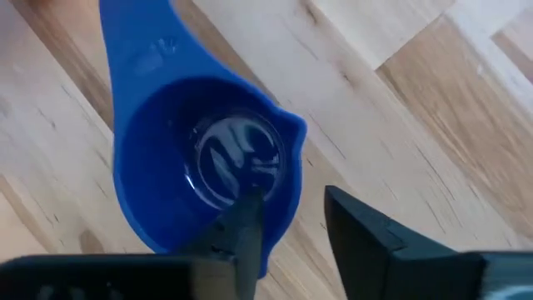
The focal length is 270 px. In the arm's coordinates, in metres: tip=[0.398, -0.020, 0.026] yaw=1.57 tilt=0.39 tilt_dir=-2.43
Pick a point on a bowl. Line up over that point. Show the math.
Bowl: at (209, 150)
Going straight down, the gripper lands at: (298, 197)
Offset right in the image ≈ -0.051 m
Offset up in the image ≈ 0.017 m
Image right, in the arm's axes = (cos(yaw), sin(yaw)) = (cos(1.57), sin(1.57)) = (0.001, 1.000)
Image up, in the arm's axes = (-sin(yaw), cos(yaw)) = (-1.000, 0.001)
Move = offset right · image right + offset up · image up = -0.051 · (0.001, 1.000) + 0.017 · (-1.000, 0.001) = (-0.017, -0.051) m
New position = tip + move = (0.398, -0.020) + (-0.017, -0.051) = (0.381, -0.071) m
Length of the move = √((-0.017)² + (-0.051)²) = 0.054 m
Lined up to begin with (within 0.02 m)? 0.054 ≥ 0.02, so no
